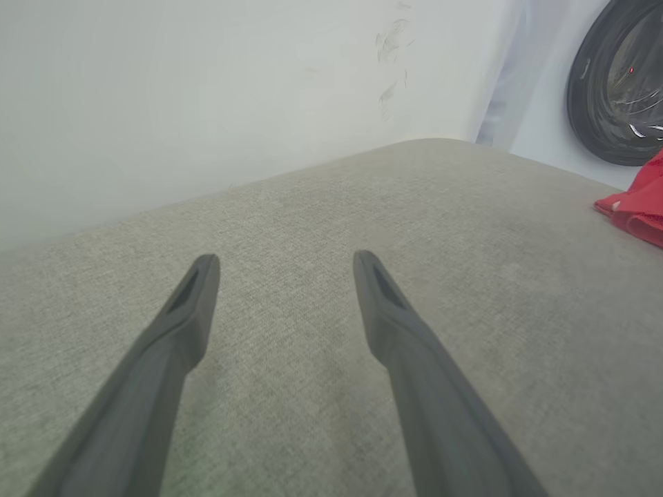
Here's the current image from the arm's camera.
depth excess of the white wall at (71, 103) over pixel (465, 407) (meters)	0.243
depth diff pixel (141, 121) - pixel (407, 248) (meters)	0.137
further back: pixel (364, 105) or pixel (378, 339)	pixel (364, 105)
Distance (the white wall at (71, 103), pixel (407, 248)) (meters)	0.351
farther object (pixel (127, 266) | pixel (27, 161))	pixel (27, 161)
